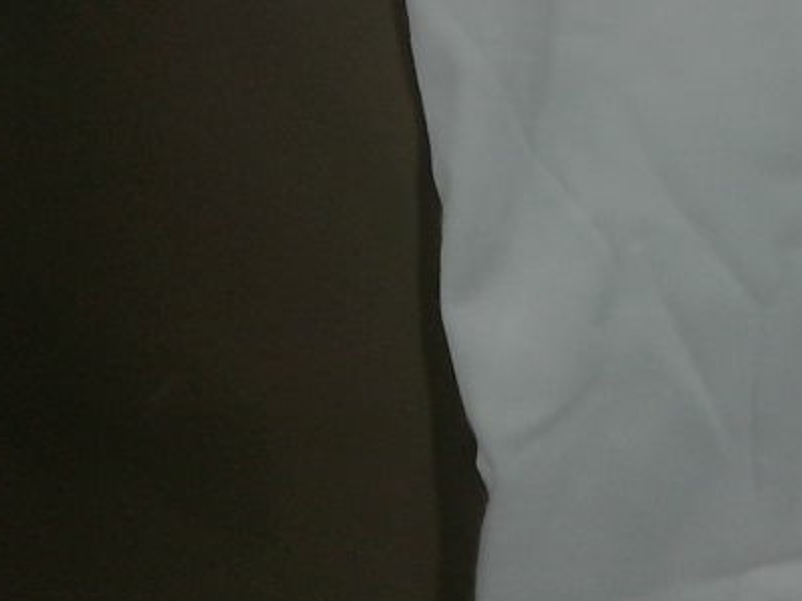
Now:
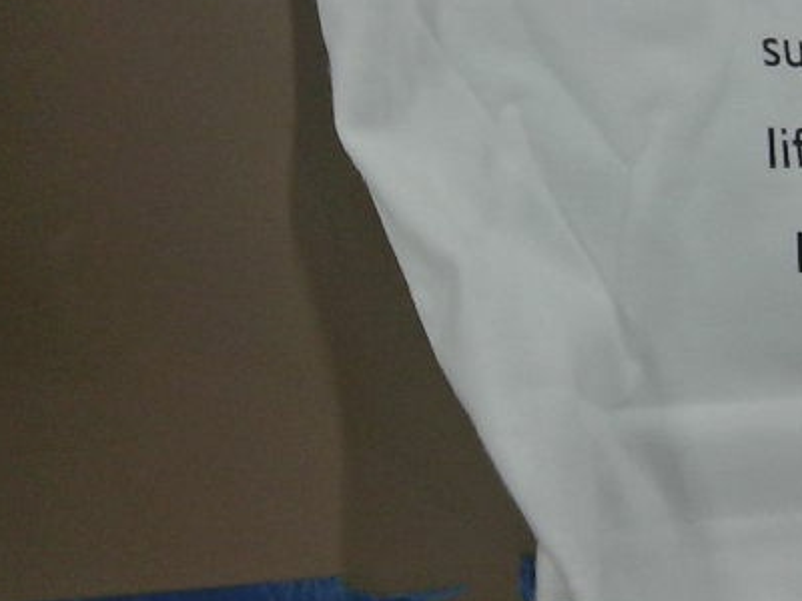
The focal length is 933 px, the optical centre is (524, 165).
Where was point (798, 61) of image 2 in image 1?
out of view
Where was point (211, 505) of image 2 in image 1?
out of view
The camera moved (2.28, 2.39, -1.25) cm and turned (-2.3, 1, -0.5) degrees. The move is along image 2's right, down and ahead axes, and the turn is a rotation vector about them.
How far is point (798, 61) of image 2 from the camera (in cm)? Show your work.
In image 1: out of view, so can't triangulate
Depth by eye ≈ 20.8 cm
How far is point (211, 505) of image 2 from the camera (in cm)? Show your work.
In image 1: out of view, so can't triangulate
Depth by eye ≈ 19.2 cm
